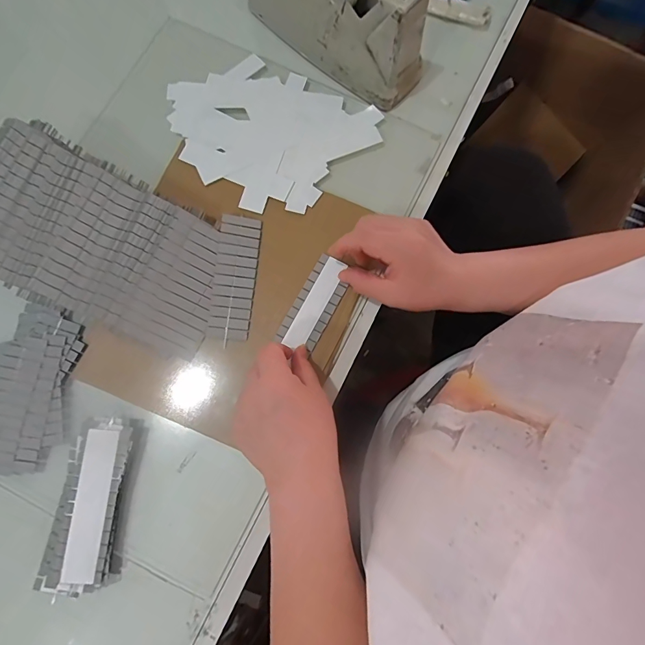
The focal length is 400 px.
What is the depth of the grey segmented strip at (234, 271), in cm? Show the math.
Edge pixels: (240, 216), (224, 343)
Actual size: about 12.8 cm
Apparent size = sqrt((240 - 224)^2 + (343 - 216)^2) = 128 px
Depth = focal length * actual size / apparent size = 400 * 12.8 / 128 = 40.0 cm
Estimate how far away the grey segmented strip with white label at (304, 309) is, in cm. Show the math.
Edge pixels: (339, 261), (291, 348)
Actual size: about 9.8 cm
Apparent size = sqrt((339 - 291)^2 + (348 - 261)^2) = 99 px
Depth = focal length * actual size / apparent size = 400 * 9.8 / 99 = 39.6 cm
